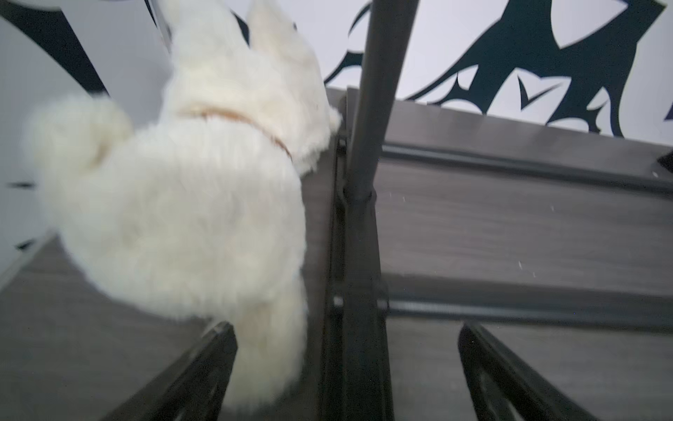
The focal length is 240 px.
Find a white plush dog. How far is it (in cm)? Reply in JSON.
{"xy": [182, 200], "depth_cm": 9.9}
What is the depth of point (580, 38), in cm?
36.1
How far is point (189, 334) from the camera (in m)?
0.143
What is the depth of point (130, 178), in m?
0.094
